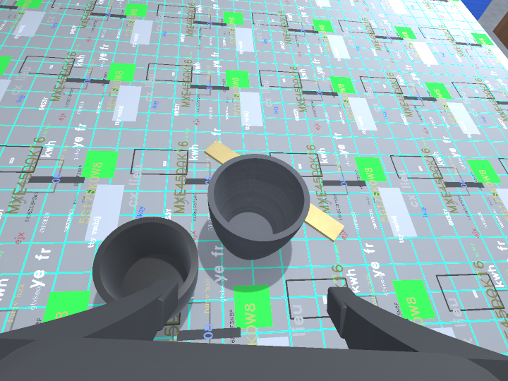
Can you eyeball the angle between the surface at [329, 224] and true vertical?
approx. 90 deg
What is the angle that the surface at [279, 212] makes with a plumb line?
approx. 15 deg
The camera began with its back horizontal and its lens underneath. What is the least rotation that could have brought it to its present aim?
approx. 34 deg
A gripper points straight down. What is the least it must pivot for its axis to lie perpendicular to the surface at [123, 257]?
approx. 84 deg
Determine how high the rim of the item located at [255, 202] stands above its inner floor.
approx. 0.071 m
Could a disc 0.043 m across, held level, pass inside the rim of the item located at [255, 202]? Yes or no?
yes
